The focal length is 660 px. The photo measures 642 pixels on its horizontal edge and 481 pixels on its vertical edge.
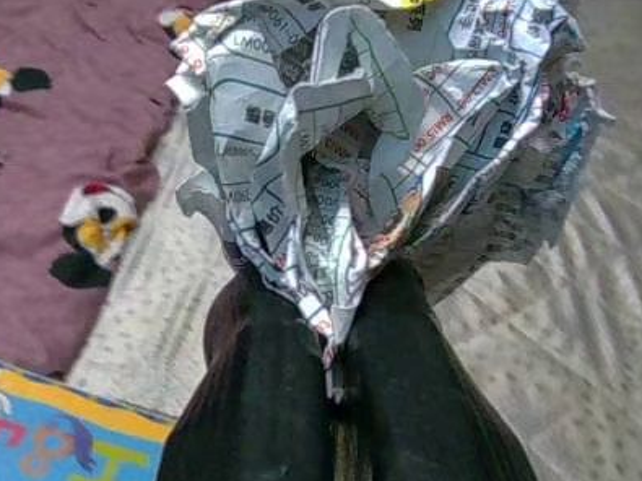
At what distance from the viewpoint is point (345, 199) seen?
9.1 cm

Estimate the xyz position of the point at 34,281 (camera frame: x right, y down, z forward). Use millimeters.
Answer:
(-246, 36, 549)

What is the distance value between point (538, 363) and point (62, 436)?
0.392 m

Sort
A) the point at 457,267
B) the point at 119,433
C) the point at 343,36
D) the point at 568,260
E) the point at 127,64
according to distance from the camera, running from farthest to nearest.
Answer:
1. the point at 127,64
2. the point at 568,260
3. the point at 119,433
4. the point at 457,267
5. the point at 343,36

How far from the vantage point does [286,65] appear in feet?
0.308

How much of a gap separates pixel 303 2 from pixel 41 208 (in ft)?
1.921

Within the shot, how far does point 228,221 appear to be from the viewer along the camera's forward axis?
0.278ft

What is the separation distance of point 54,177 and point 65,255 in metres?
0.116

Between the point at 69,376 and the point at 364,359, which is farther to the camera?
the point at 69,376

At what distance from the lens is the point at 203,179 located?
0.092m

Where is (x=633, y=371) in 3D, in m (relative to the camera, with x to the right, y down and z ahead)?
(0.266, 0.113, 0.591)

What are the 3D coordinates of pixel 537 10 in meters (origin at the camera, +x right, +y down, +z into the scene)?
(0.033, -0.035, 0.105)

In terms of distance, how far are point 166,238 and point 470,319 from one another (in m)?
0.299

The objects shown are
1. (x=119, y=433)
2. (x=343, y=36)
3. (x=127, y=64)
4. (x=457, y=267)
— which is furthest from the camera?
(x=127, y=64)

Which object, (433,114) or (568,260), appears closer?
(433,114)

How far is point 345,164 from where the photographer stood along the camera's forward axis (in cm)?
9.5

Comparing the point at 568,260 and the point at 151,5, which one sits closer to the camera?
the point at 568,260

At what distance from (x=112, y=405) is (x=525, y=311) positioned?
0.380 meters

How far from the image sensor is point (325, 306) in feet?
0.257

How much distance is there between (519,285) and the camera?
25.94 inches

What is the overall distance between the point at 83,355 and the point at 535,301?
415mm

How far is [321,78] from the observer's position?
0.301ft

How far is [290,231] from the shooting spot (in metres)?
0.084
